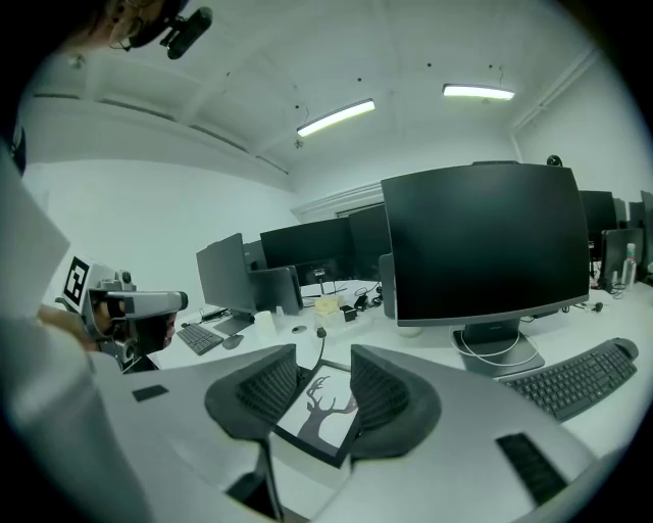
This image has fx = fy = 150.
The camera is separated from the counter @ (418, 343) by 0.38 m.
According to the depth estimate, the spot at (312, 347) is 0.48 m from the camera.
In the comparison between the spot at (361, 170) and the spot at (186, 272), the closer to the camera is the spot at (186, 272).
